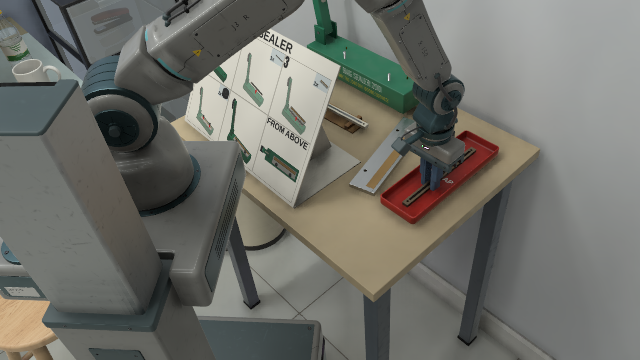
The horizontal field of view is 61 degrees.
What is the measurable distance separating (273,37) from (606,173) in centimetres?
72.8

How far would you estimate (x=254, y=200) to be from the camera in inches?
45.08

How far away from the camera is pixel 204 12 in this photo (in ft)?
2.287

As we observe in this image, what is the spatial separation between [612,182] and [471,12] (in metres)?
0.453

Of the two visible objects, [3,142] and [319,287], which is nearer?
[3,142]

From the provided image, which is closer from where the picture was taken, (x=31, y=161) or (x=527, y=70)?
(x=31, y=161)

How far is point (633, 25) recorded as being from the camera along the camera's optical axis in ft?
2.984

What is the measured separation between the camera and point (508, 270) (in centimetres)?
150.7

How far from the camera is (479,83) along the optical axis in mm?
1230

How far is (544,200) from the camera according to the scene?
1.268 meters

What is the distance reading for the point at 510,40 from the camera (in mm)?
1108

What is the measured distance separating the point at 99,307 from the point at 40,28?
1.685 m

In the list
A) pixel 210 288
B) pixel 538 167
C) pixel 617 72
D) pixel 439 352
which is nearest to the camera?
pixel 210 288

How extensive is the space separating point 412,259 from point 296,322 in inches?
25.69

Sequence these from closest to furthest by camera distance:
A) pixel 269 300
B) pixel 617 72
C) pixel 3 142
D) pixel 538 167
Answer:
pixel 3 142, pixel 617 72, pixel 538 167, pixel 269 300

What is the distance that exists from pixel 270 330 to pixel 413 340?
0.498m

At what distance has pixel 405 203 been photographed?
1.071m

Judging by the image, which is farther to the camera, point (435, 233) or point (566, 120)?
point (566, 120)

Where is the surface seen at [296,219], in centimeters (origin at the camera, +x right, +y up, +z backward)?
(-4.7, -7.9, -107.9)

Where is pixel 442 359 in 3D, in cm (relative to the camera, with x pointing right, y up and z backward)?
(38.1, -55.8, -168.9)

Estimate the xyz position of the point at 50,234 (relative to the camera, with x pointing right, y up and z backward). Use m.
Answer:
(-0.315, -0.064, -0.635)

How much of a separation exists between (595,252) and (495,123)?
36.9cm

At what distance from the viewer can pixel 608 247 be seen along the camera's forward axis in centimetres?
119.8
